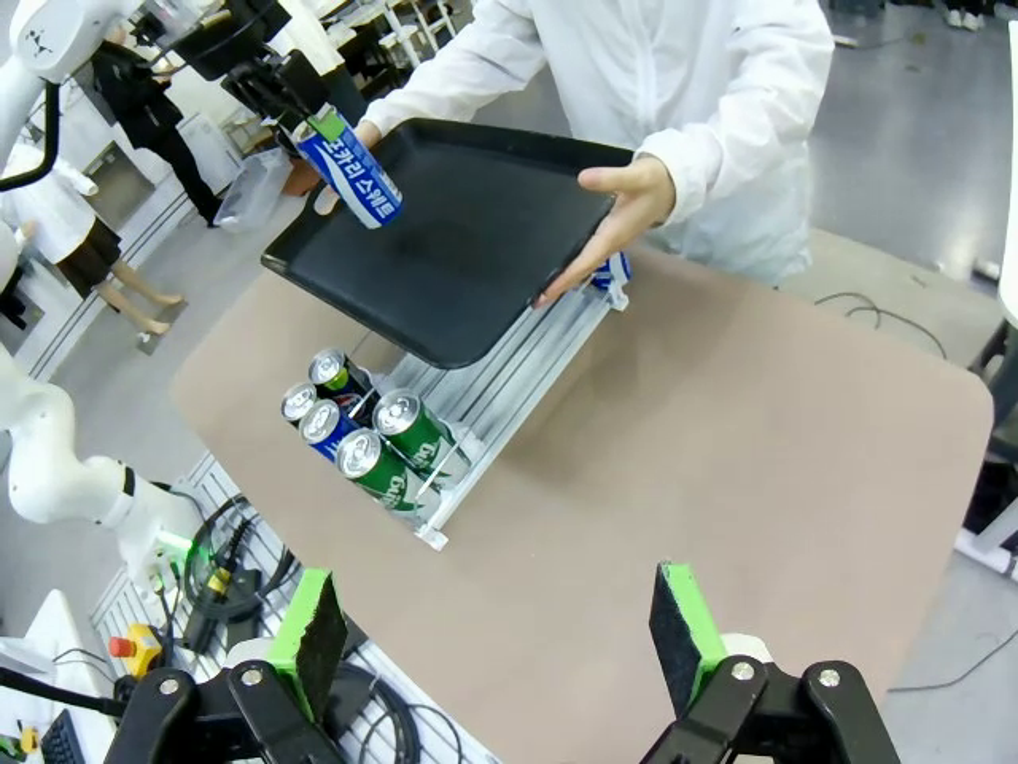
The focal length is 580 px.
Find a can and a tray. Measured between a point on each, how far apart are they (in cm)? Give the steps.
Can: at (404, 420), depth ≈ 53.7 cm
Tray: at (497, 215), depth ≈ 59.0 cm
Offset across the image ≈ 22.9 cm
Depth offset = 59.0 - 53.7 = 5.3 cm
Straight-line distance = √(offset across the image² + depth offset²) = √(22.9² + 5.3²) = 23.5 cm
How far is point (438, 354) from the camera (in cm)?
51.0
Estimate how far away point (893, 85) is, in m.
2.071
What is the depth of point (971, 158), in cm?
169.8
